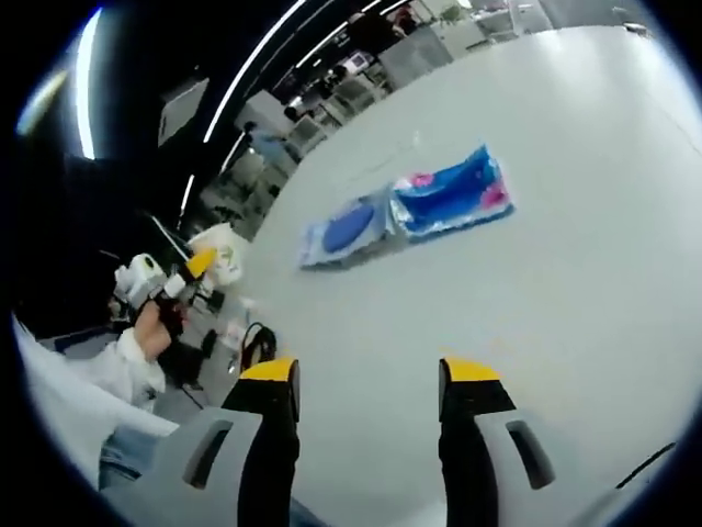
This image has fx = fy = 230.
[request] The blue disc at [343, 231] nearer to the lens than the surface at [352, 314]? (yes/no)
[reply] no
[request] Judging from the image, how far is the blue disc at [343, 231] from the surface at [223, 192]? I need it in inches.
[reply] about 221.2 in
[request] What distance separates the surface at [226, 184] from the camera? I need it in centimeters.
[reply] about 461.3 cm
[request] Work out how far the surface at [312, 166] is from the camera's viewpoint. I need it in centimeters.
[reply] about 88.5 cm
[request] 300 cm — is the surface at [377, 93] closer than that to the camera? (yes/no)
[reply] yes
